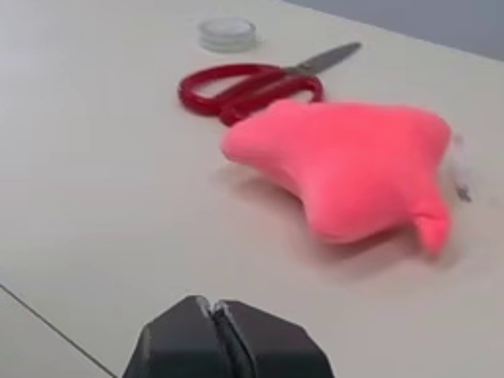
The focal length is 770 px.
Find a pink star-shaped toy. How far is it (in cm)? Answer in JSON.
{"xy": [361, 162], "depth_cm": 34.1}
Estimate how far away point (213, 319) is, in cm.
8.7
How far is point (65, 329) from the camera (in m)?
0.297
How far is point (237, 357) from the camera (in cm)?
7.6
